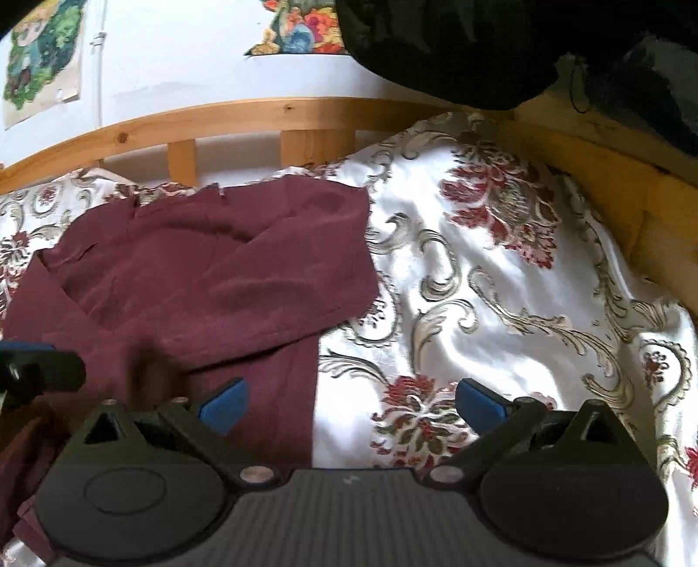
- deeper of the garment at [196, 284] and the surface at [325, 35]: surface at [325, 35]
- lens-to-surface at [210, 368] distance (millimeters): 217
- sensor-to-surface at [126, 364] distance (millimeters): 210
- front-most of the surface at [438, 220], the surface at [386, 148]: surface at [438, 220]
- distance from camera to the surface at [140, 180] (millimeters): 441
- range the garment at [196, 284] to the surface at [140, 180] (millimeters): 340
- the surface at [447, 227] z distance from camera (millimeters): 294
